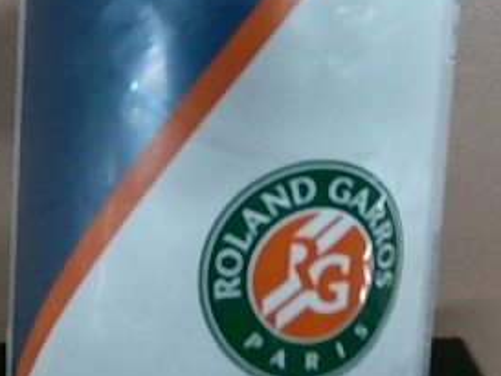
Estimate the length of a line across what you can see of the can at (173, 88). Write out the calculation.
True span ≈ 6.4 cm
Edges: (19, 81), (448, 103)
Apparent span = √((448 - 19)² + (103 - 81)²) = 430 px
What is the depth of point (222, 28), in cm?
9.4
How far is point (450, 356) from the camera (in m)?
0.139
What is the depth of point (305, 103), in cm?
9.6
